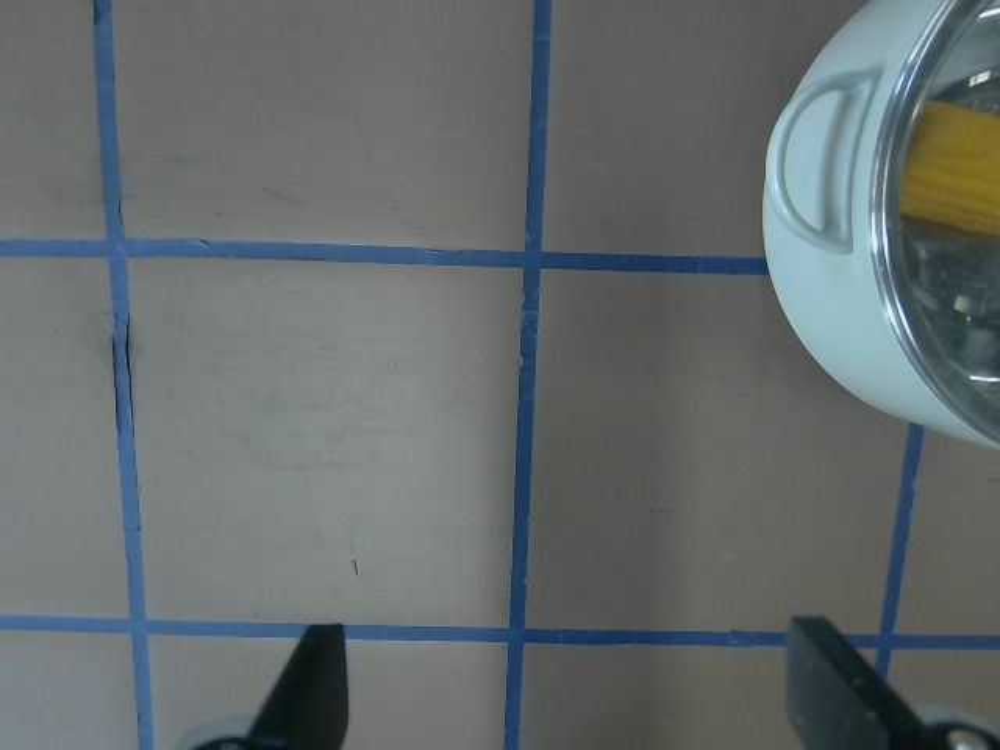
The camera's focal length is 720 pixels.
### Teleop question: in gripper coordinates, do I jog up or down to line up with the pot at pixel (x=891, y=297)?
It's up.

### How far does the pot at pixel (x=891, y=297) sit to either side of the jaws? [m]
I'd say 0.146 meters right.

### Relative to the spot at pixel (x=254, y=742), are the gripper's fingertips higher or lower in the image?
The gripper's fingertips are higher in the image.

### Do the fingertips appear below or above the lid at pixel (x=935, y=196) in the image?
The fingertips appear below the lid at pixel (x=935, y=196) in the image.

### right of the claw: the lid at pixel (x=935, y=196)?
Yes

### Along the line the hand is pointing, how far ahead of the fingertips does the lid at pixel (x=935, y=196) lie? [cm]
Approximately 18.7 centimeters.

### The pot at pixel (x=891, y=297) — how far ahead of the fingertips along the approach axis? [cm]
It's 14.2 centimeters.

